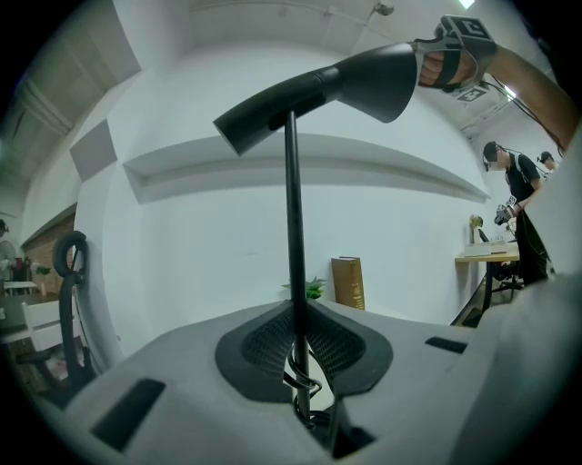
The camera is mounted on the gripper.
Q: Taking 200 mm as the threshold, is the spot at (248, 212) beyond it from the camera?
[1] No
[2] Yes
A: [2] Yes
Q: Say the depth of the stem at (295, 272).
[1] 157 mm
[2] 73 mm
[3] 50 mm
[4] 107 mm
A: [4] 107 mm
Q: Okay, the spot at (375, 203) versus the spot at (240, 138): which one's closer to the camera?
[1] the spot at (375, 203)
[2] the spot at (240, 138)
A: [2] the spot at (240, 138)
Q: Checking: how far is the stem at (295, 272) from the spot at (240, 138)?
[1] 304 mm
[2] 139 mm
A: [2] 139 mm
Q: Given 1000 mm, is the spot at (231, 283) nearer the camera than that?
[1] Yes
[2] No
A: [1] Yes
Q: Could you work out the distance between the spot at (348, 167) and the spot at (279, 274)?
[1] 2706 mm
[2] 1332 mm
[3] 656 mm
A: [3] 656 mm
